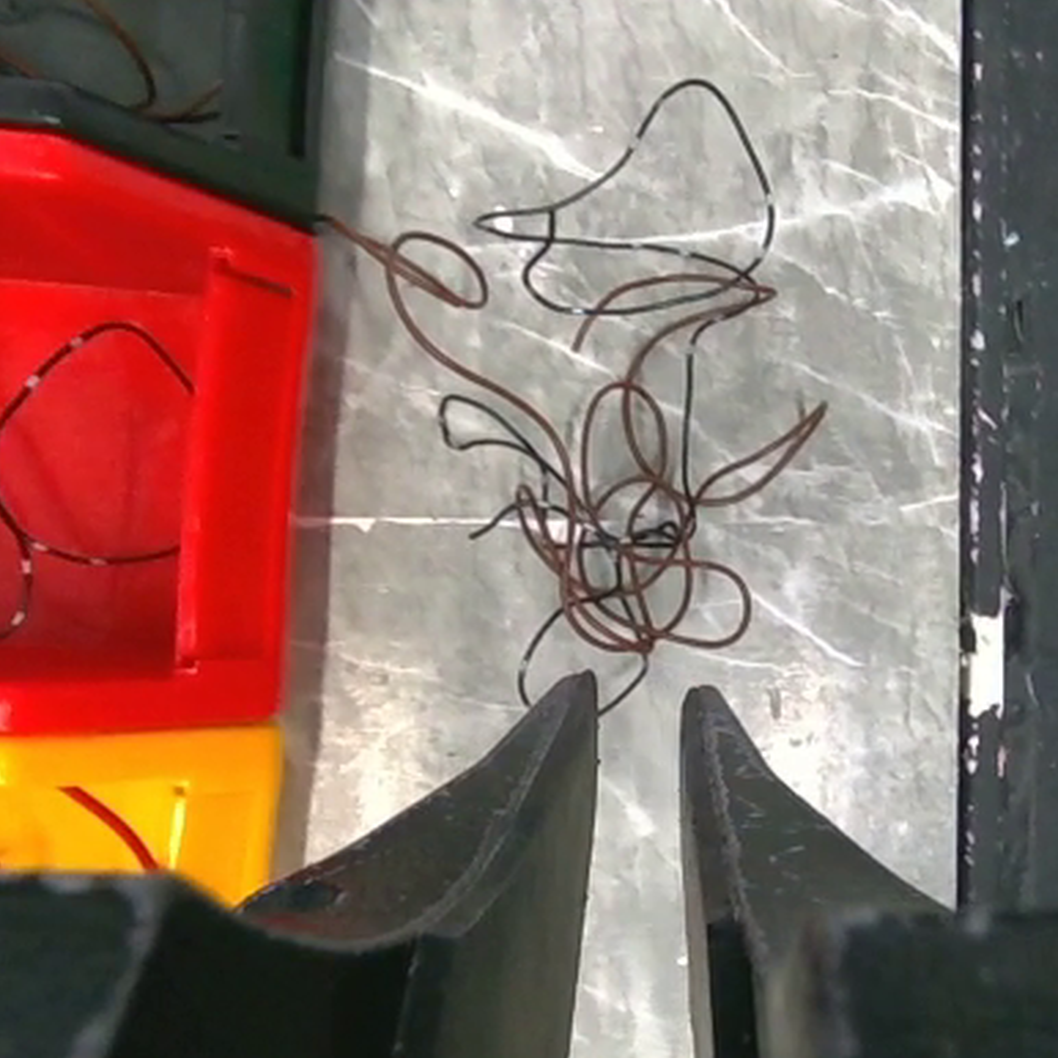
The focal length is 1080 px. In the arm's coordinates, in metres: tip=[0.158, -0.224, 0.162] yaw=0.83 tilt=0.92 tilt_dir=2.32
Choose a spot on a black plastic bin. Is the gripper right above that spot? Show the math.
Black plastic bin: at (231, 23)
Where the gripper would land: (610, 661)
Gap right in the picture ~ -0.092 m
Gap up in the picture ~ 0.151 m
Picture right, in the arm's axes = (cos(yaw), sin(yaw)) = (cos(0.83), sin(0.83)) = (0.675, 0.738)
Picture up, in the arm's axes = (-sin(yaw), cos(yaw)) = (-0.738, 0.675)
Move = gap right * picture right + gap up * picture up = -0.092 * (0.675, 0.738) + 0.151 * (-0.738, 0.675) = (-0.174, 0.034) m
Target = tip + move = (0.158, -0.224) + (-0.174, 0.034) = (-0.016, -0.190) m
Length of the move = sqrt((-0.174)**2 + 0.034**2) = 0.177 m
Lined up (within 0.02 m)? 0.177 >= 0.02, so no
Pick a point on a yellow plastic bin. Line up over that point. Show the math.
Yellow plastic bin: at (195, 793)
Where the gripper would land: (610, 661)
Gap right in the picture ~ -0.095 m
Gap up in the picture ~ -0.029 m
Picture right, in the arm's axes = (cos(yaw), sin(yaw)) = (cos(0.83), sin(0.83)) = (0.675, 0.738)
Picture up, in the arm's axes = (-sin(yaw), cos(yaw)) = (-0.738, 0.675)
Move = gap right * picture right + gap up * picture up = -0.095 * (0.675, 0.738) + (-0.029) * (-0.738, 0.675) = (-0.043, -0.090) m
Target = tip + move = (0.158, -0.224) + (-0.043, -0.090) = (0.115, -0.314) m
Length of the move = sqrt((-0.043)**2 + (-0.090)**2) = 0.100 m
Lined up before moving (within 0.02 m)? 0.100 >= 0.02, so no
